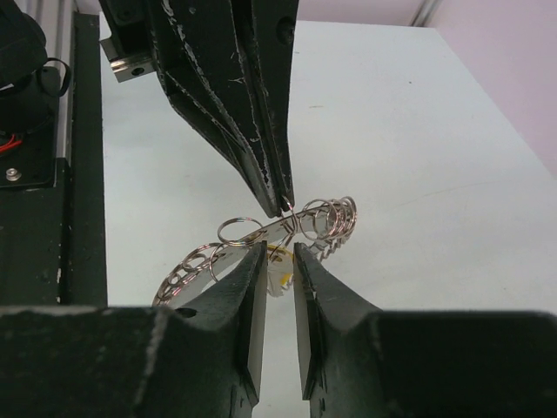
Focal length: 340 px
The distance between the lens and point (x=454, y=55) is 73 cm.
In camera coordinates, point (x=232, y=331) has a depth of 6 cm.
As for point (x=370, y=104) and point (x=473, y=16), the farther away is point (x=473, y=16).
